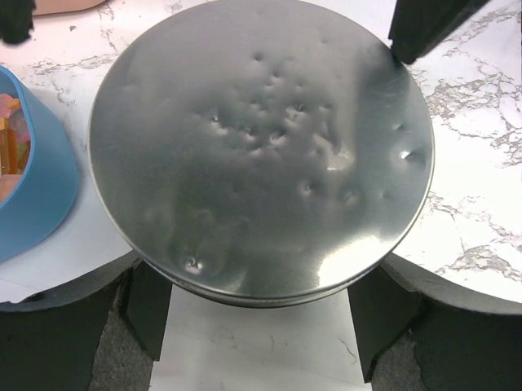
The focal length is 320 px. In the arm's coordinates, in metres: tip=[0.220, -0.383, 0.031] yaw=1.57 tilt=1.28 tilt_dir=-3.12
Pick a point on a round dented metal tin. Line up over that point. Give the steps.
Round dented metal tin: pixel (262, 140)
Going straight down, the gripper lands at: (262, 236)
Gap right in the picture ≈ 0.007 m
Gap up in the picture ≈ 0.000 m
Picture right, in the arm's axes = (cos(yaw), sin(yaw)) = (cos(1.57), sin(1.57)) = (0.001, 1.000)
Picture up, in the arm's axes = (-sin(yaw), cos(yaw)) = (-1.000, 0.001)
Move = gap right · picture right + gap up · picture up = 0.007 · (0.001, 1.000) + 0.000 · (-1.000, 0.001) = (0.000, 0.007) m
New position = tip + move = (0.220, -0.383) + (0.000, 0.007) = (0.220, -0.376) m
Distance to move = √(0.000² + 0.007²) = 0.007 m
Lined up before moving (within 0.02 m)? 0.007 < 0.02, so yes
